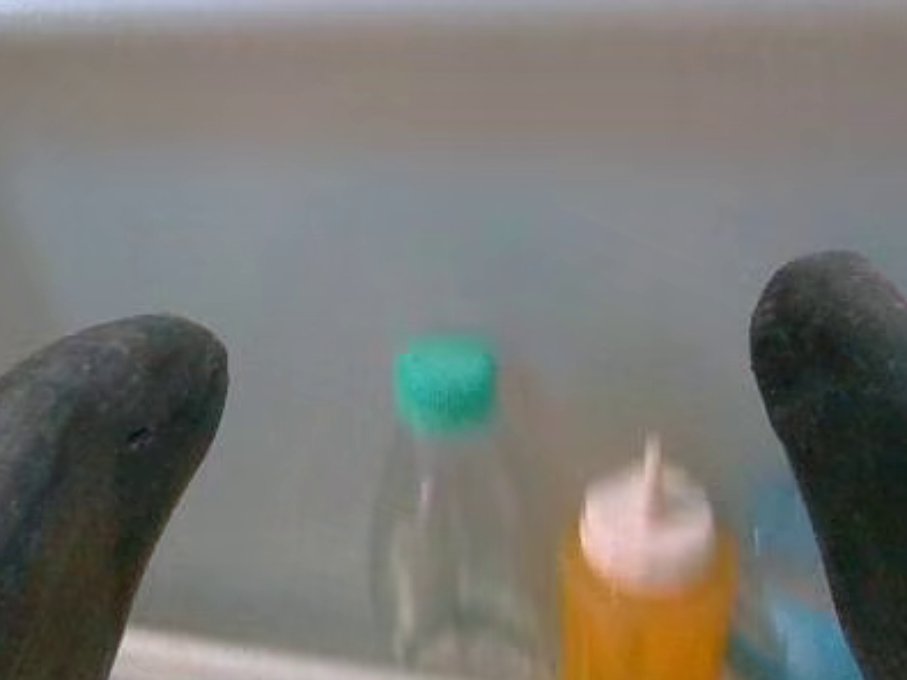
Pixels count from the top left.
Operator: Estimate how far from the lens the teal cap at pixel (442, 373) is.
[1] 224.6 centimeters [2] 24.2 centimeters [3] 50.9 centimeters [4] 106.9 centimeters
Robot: [2]
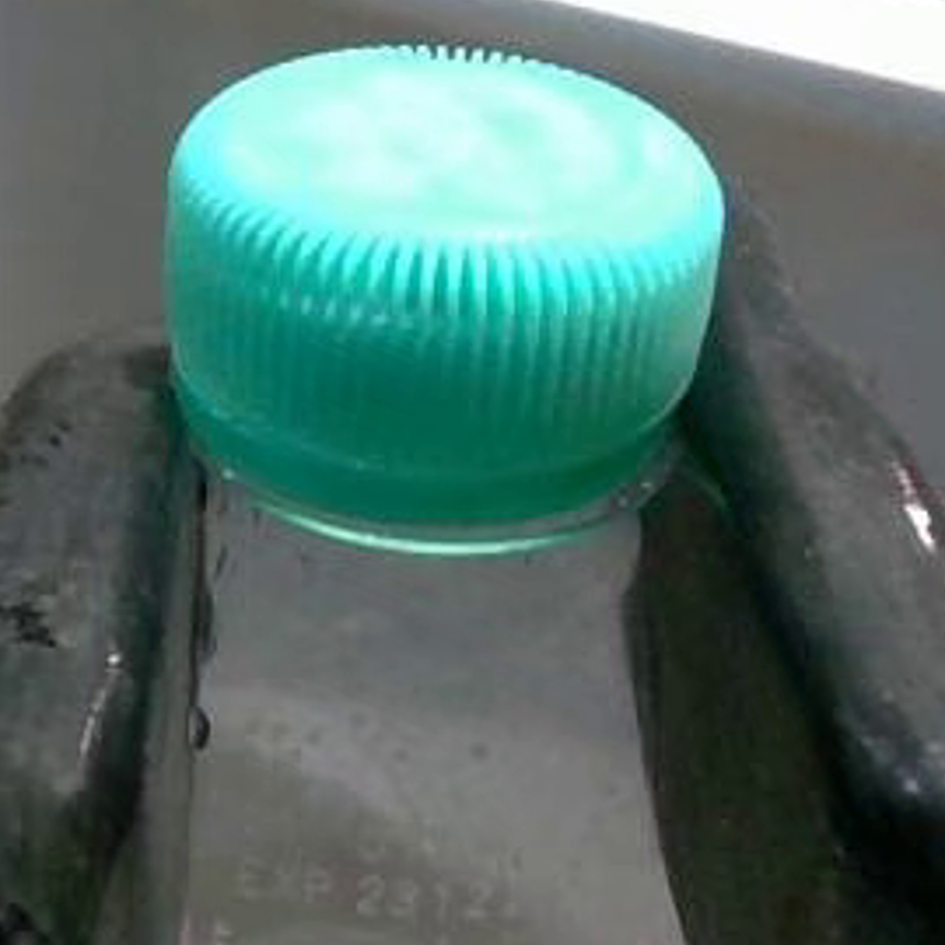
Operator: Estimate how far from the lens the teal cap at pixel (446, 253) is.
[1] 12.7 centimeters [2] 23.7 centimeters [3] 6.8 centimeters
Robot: [3]
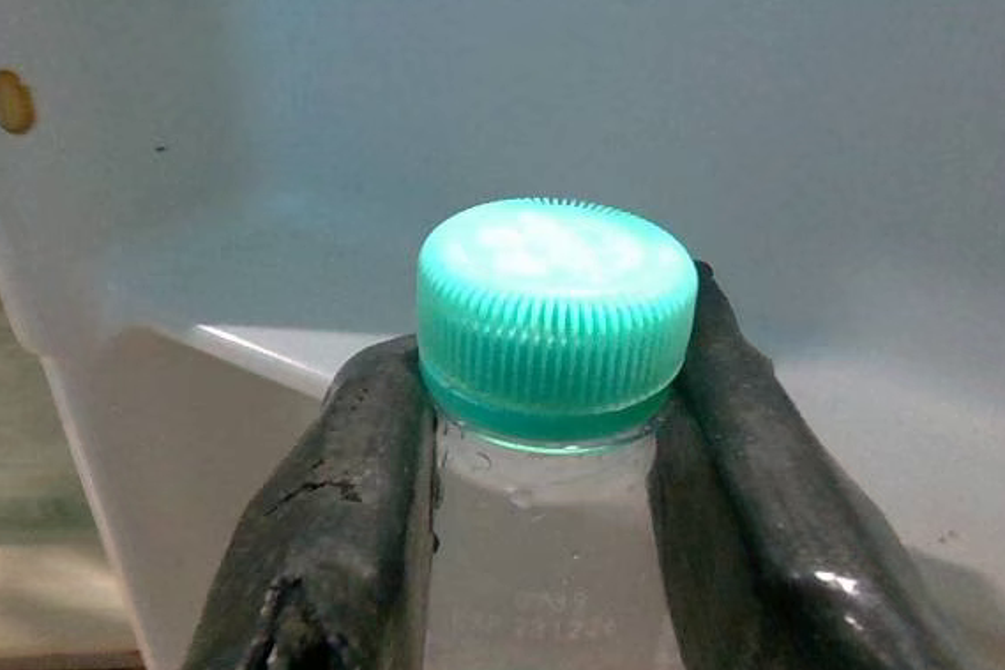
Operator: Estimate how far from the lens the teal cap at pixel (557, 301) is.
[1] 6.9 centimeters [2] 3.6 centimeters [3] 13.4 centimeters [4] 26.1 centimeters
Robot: [1]
